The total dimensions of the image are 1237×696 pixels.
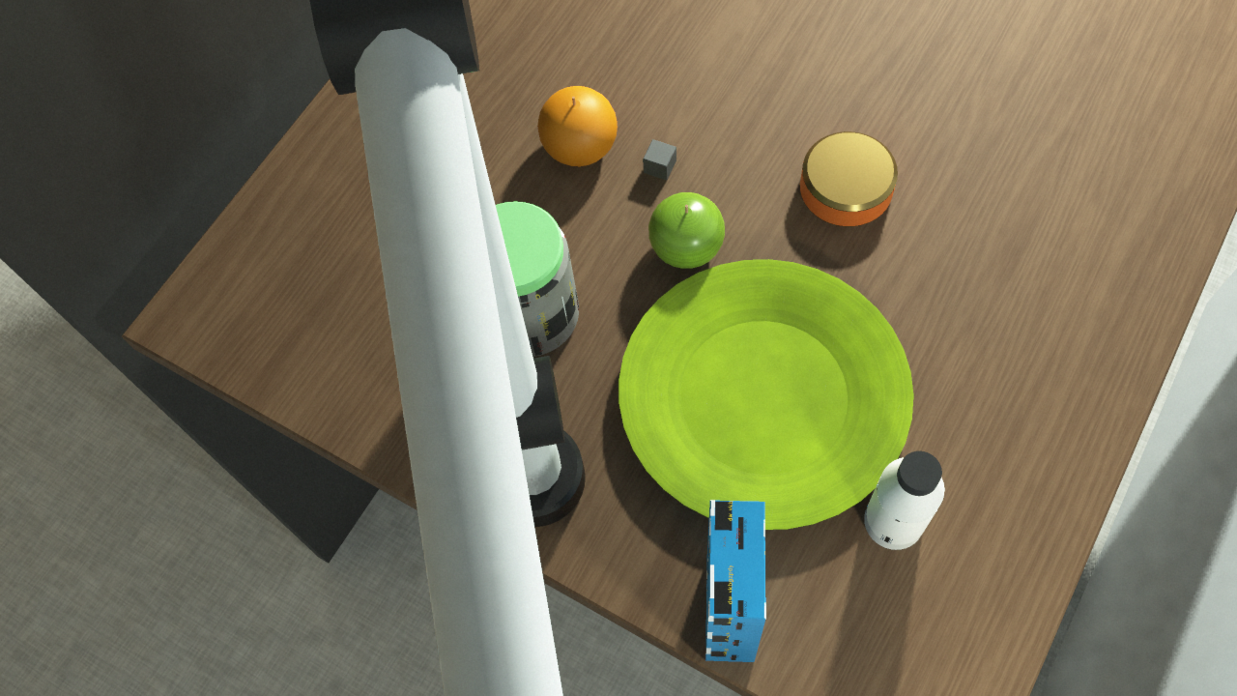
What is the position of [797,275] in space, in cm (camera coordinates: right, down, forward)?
(15.7, -6.3, 105.3)

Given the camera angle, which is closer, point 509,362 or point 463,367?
point 463,367

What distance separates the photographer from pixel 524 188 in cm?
112.9

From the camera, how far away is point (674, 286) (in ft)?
3.53

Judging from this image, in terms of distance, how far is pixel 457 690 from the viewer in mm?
485

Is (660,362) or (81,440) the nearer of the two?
(660,362)

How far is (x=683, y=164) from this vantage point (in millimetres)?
1130

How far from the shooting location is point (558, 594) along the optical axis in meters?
1.82

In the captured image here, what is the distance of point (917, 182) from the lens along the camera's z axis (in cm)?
110.9

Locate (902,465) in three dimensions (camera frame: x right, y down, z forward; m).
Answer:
(0.204, 0.085, 0.865)

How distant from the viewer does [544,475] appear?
3.067 feet

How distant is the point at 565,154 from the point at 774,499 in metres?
0.37

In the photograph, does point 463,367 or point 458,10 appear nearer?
point 463,367

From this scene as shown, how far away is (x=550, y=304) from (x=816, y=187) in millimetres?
272

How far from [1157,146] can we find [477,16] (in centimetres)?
66.7

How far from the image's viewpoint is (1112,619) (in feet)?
4.97

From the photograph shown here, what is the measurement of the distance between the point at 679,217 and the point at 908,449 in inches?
10.86
